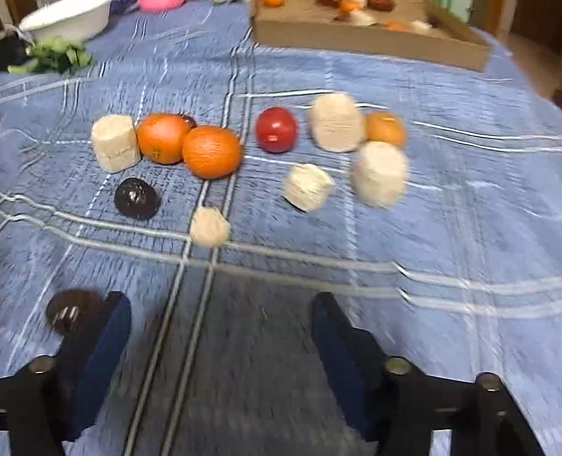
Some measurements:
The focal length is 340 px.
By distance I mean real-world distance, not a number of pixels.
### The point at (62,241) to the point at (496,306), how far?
Just about 25.8 cm.

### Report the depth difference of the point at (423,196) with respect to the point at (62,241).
The gap is 3.2 cm.

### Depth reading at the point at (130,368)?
Looks like 13.7 cm.

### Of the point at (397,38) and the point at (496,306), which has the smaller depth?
It looks like the point at (496,306) is nearer.

